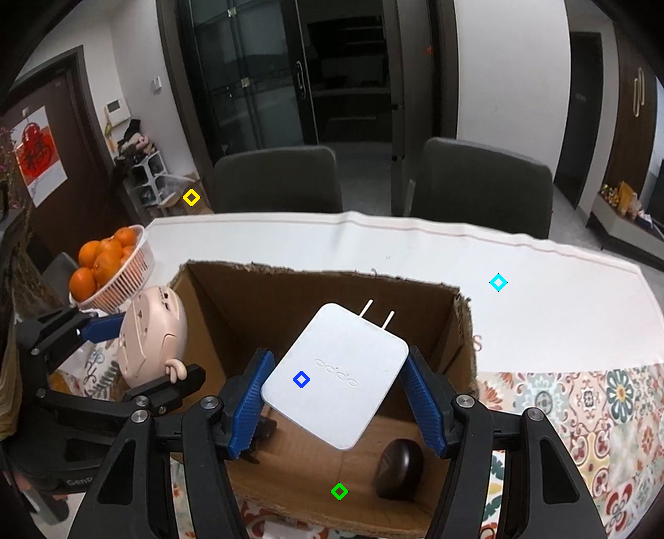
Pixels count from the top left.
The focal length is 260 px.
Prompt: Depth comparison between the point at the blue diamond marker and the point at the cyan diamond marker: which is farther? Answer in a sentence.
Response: My answer is the point at the cyan diamond marker.

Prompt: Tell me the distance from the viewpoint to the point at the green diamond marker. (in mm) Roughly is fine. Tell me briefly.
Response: Roughly 178 millimetres from the viewpoint.

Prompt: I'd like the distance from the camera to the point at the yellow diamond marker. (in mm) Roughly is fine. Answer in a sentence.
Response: Its depth is about 1452 millimetres.

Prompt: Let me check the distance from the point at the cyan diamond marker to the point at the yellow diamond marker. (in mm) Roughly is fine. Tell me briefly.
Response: Around 1757 millimetres, point to point.

